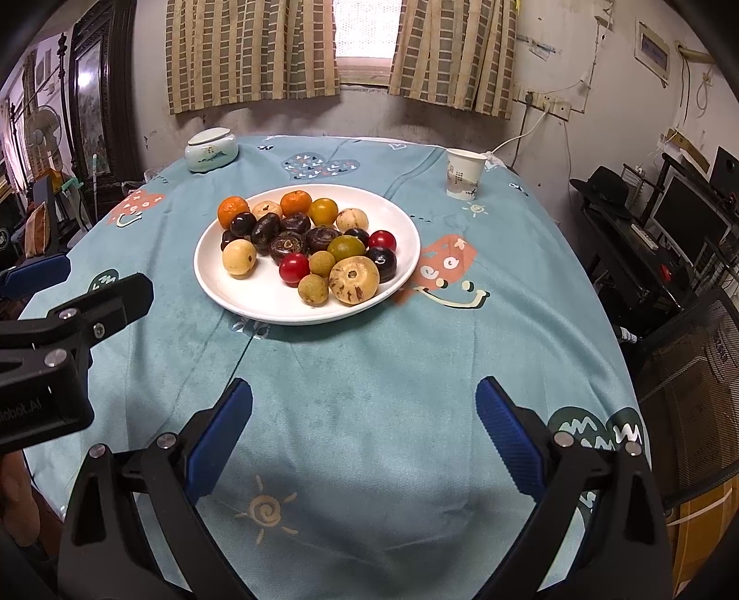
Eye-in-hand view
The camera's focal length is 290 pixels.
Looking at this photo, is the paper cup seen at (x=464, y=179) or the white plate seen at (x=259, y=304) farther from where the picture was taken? I'd go with the paper cup.
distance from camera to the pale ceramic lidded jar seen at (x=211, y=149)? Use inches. Roughly 19.6 in.
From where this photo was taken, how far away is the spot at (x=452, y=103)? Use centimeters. 77.7 cm, roughly.
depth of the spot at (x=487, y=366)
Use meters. It's 0.230 m away.
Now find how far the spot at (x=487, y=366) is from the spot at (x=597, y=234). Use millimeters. ~1004 mm
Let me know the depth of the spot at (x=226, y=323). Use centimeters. Looks like 25.5 cm.
